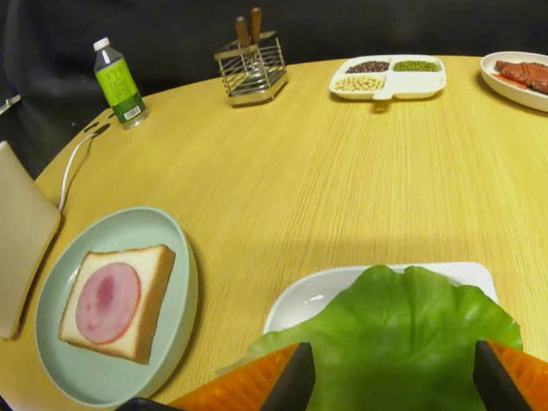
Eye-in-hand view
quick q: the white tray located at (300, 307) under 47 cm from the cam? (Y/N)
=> Y.
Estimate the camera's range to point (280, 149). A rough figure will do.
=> 37 cm.
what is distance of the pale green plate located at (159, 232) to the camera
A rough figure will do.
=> 30 cm.
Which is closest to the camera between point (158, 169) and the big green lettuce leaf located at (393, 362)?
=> The big green lettuce leaf located at (393, 362).
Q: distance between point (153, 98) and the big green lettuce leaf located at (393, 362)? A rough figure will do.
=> 78 cm.
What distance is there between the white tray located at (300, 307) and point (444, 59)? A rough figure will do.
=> 52 cm.
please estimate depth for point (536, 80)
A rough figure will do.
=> 30 cm.
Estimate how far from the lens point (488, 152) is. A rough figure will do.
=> 26 cm.
